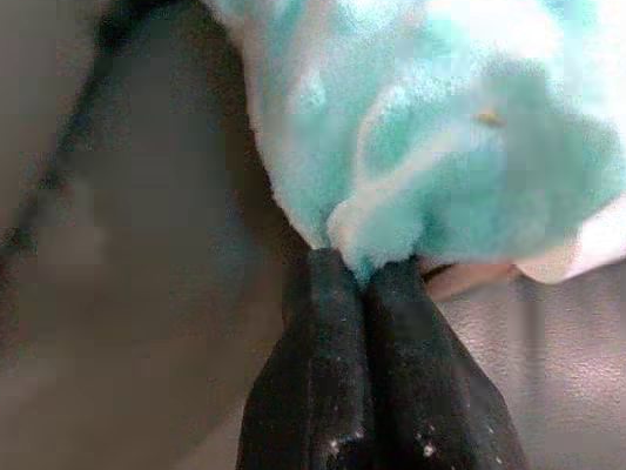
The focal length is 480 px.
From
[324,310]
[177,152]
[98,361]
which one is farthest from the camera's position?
[177,152]

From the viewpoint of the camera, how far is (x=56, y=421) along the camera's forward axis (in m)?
0.121

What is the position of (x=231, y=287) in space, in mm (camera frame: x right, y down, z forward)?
(-21, 14, 123)

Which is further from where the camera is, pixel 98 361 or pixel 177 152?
pixel 177 152

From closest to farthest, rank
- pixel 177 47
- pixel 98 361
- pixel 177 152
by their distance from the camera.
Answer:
pixel 98 361, pixel 177 152, pixel 177 47

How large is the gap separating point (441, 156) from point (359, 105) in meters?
0.019

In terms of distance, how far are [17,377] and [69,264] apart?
31 mm

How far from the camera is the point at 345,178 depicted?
9.2 centimetres

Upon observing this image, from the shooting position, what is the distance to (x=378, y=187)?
8.4 centimetres

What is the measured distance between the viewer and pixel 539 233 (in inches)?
3.41

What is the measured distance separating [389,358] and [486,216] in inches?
1.35

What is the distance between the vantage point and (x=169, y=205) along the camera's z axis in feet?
0.437

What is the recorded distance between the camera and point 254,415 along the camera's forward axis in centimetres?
6.1

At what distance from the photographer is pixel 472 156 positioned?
7.8 cm

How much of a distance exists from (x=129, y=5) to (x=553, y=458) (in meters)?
0.214

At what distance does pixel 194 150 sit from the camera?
142 mm

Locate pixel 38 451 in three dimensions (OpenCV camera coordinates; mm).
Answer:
(-72, 57, 123)

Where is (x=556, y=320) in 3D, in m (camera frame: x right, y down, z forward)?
(0.079, 0.027, 0.148)

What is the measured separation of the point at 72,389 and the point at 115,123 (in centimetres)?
7.8

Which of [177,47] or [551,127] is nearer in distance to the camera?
[551,127]

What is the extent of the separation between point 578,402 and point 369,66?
0.121 meters

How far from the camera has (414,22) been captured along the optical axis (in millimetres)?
85

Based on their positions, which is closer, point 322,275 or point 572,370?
point 322,275
